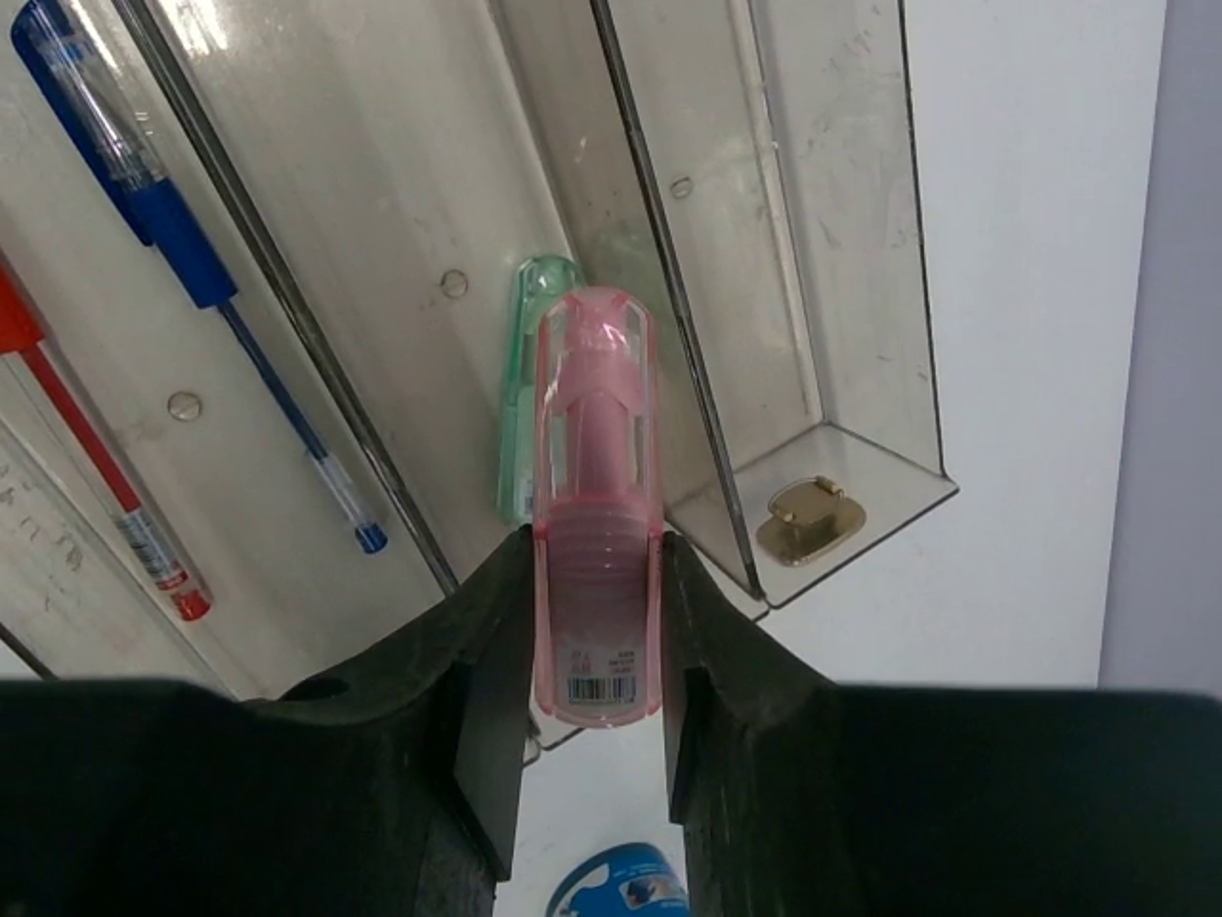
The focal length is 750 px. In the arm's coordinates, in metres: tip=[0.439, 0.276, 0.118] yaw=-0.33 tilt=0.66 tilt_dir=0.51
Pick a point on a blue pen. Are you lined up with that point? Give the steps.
Blue pen: at (65, 65)
Going straight down, the gripper lands at: (598, 549)
Error right in the image ≈ -0.079 m
Error up in the image ≈ 0.089 m
Image right, in the arm's axes = (cos(yaw), sin(yaw)) = (cos(-0.33), sin(-0.33)) = (0.946, -0.324)
Image up, in the arm's axes = (-sin(yaw), cos(yaw)) = (0.324, 0.946)
Move = error right * image right + error up * image up = -0.079 * (0.946, -0.324) + 0.089 * (0.324, 0.946) = (-0.046, 0.110) m
Target = tip + move = (0.439, 0.276) + (-0.046, 0.110) = (0.393, 0.386) m
Distance to move = sqrt((-0.046)^2 + 0.110^2) = 0.119 m
Lined up (within 0.02 m)? 0.119 >= 0.02, so no
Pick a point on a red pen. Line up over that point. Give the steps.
Red pen: at (23, 339)
Going straight down, the gripper lands at: (598, 549)
Error right in the image ≈ -0.101 m
Error up in the image ≈ 0.034 m
Image right, in the arm's axes = (cos(yaw), sin(yaw)) = (cos(-0.33), sin(-0.33)) = (0.946, -0.324)
Image up, in the arm's axes = (-sin(yaw), cos(yaw)) = (0.324, 0.946)
Move = error right * image right + error up * image up = -0.101 * (0.946, -0.324) + 0.034 * (0.324, 0.946) = (-0.085, 0.065) m
Target = tip + move = (0.439, 0.276) + (-0.085, 0.065) = (0.354, 0.341) m
Distance to move = sqrt((-0.085)^2 + 0.065^2) = 0.107 m
Lined up already (within 0.02 m)? 0.107 >= 0.02, so no
